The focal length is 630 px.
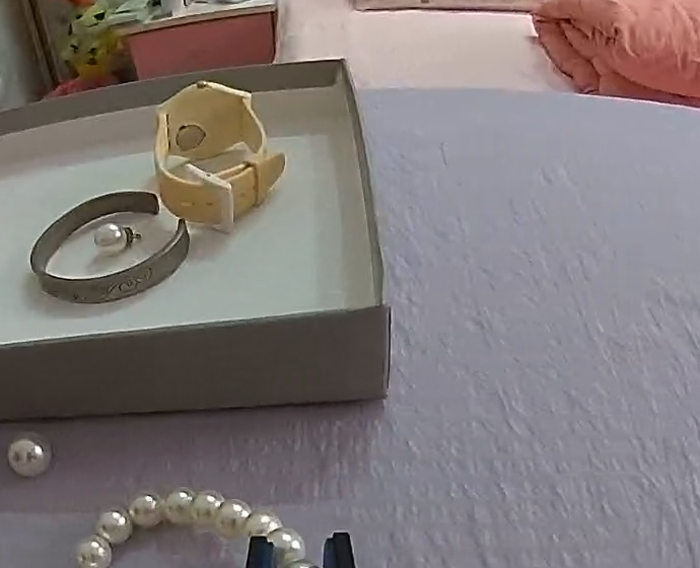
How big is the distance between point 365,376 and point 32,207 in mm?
206

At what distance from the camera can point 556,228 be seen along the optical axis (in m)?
0.25

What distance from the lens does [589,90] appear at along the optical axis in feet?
3.68

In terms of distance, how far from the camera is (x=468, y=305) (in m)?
0.21

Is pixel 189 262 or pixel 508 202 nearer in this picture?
pixel 189 262

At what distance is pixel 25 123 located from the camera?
1.046 feet

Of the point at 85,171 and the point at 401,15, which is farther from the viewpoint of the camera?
the point at 401,15

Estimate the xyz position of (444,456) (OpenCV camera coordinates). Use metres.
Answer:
(0.026, 0.046, 0.162)

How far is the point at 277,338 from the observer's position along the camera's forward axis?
0.16m

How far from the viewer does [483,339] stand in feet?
0.65

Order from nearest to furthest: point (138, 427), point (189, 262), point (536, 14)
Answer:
point (138, 427) < point (189, 262) < point (536, 14)

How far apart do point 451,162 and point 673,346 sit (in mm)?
138

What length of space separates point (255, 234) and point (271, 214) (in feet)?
0.05

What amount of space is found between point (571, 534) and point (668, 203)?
0.606 feet

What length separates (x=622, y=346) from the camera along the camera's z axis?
0.19 metres

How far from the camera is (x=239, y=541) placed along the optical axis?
0.14 metres

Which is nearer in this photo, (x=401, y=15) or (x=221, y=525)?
(x=221, y=525)

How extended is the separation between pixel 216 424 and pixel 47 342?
5.4cm

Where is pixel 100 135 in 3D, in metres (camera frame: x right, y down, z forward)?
(-0.134, -0.086, 0.320)

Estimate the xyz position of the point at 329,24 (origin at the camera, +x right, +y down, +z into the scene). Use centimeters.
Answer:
(-4.2, -66.6, 150.5)

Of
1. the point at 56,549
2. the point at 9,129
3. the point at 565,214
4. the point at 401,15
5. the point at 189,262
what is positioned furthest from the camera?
the point at 401,15

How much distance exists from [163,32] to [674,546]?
75.52 inches

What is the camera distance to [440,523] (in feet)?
0.48
